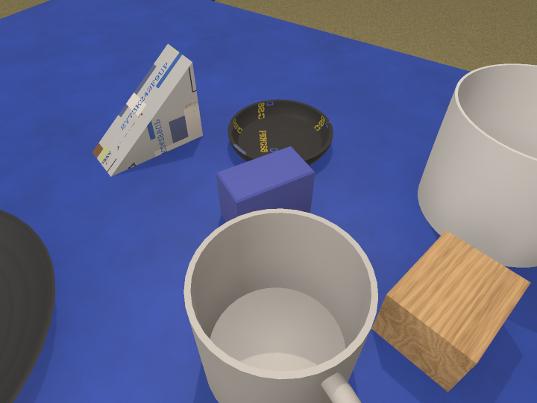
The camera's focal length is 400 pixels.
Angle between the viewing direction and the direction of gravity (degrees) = 43
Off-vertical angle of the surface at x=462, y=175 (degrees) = 0
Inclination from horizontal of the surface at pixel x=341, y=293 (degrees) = 90
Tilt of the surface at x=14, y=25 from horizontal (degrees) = 0
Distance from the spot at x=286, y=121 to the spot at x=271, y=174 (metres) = 0.134
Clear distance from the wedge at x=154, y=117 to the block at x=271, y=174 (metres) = 0.096
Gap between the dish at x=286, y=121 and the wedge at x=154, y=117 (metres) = 0.027
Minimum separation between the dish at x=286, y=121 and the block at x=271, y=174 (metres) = 0.013
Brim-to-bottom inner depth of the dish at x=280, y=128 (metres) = 0.014
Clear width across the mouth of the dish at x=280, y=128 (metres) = 0.092
